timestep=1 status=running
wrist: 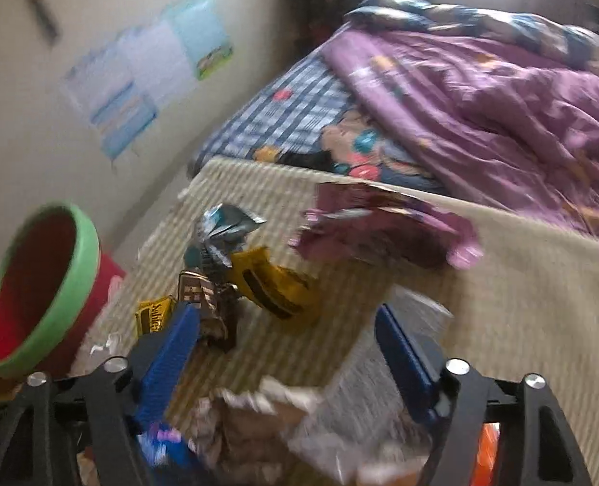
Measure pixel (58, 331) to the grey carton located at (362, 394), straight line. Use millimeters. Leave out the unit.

273

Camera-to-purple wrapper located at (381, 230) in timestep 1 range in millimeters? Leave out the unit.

189

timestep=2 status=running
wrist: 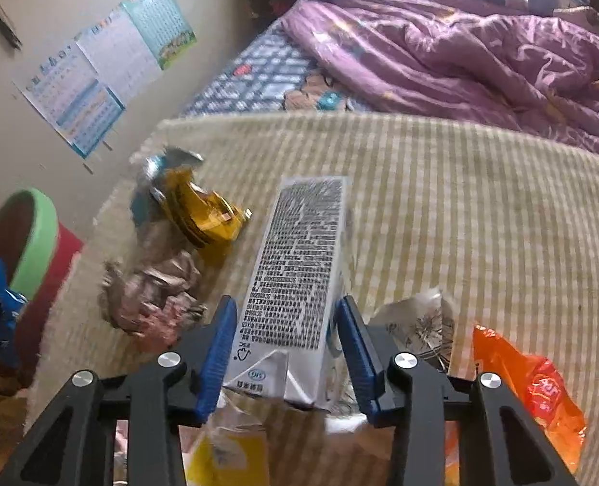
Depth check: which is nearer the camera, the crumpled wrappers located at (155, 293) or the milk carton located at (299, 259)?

milk carton

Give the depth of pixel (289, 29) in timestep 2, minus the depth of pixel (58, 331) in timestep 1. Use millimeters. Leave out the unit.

863

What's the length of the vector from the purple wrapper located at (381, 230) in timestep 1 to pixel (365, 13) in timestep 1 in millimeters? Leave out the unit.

1547

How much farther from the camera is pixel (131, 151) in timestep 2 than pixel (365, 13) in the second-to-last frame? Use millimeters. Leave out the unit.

376

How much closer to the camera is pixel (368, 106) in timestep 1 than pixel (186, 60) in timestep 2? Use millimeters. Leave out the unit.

766

